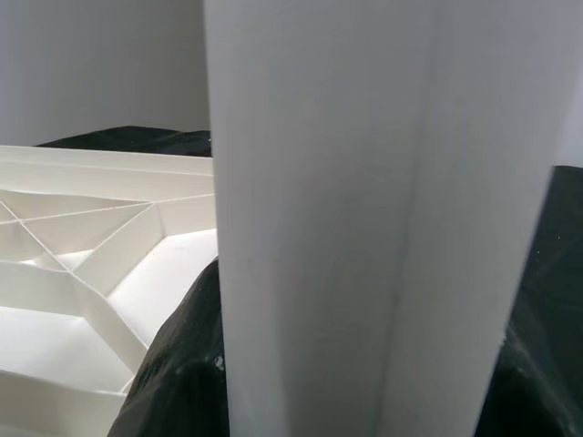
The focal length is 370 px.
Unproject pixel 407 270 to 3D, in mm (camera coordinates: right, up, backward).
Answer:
(17, -8, -53)

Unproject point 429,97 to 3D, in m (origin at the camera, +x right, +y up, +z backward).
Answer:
(0.016, 0.014, -0.044)

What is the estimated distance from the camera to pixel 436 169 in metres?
0.047

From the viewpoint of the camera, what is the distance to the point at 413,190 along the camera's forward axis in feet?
0.158

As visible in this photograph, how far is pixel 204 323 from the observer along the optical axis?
2.43 inches

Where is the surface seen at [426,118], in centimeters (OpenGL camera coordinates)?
(1.6, 1.2, -4.5)

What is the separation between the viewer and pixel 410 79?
0.141 ft

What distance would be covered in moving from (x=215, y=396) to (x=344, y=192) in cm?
3.9

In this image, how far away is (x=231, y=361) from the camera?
0.196ft

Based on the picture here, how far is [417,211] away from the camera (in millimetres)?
49

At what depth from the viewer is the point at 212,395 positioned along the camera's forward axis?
5.9 cm

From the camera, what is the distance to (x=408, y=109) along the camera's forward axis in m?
0.044

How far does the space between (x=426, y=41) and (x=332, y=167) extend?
18 mm

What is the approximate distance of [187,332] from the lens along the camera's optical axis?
6.1 cm
